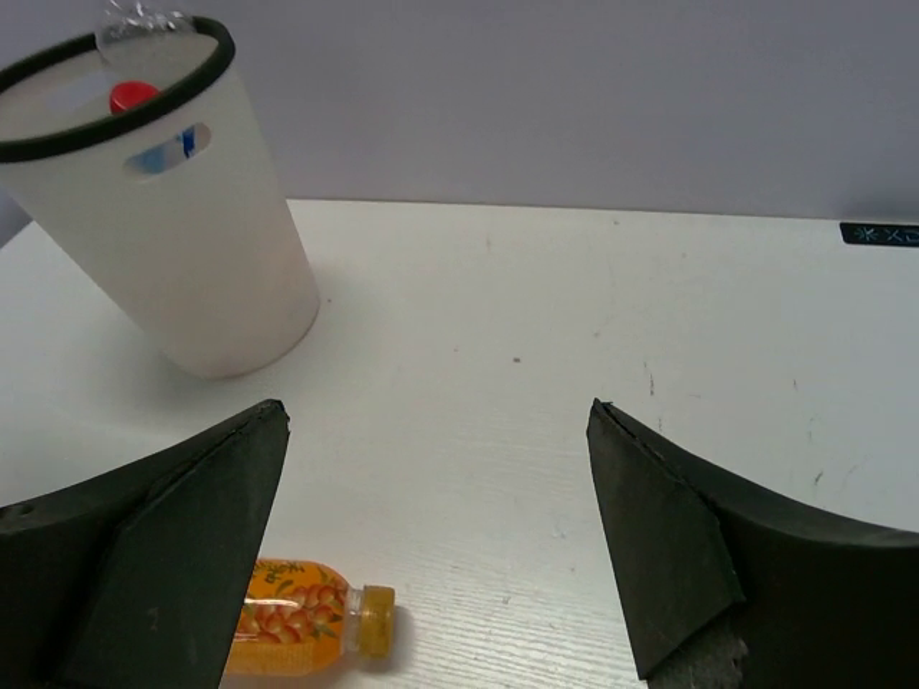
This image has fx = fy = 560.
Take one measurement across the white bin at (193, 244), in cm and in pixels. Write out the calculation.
Physical span ≈ 28.9 cm
Edges: (90, 37), (206, 376)
Apparent span = √((206 - 90)² + (376 - 37)²) = 358 px
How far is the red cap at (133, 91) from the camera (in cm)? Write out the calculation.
Physical span ≈ 2.7 cm
Edges: (109, 102), (149, 85)
Apparent span = √((149 - 109)² + (102 - 85)²) = 43 px
Distance = focal length × physical span / apparent span = 560 × 2.7 / 43 = 35.2 cm
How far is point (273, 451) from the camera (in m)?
0.140
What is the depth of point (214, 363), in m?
0.506
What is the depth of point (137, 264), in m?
0.408
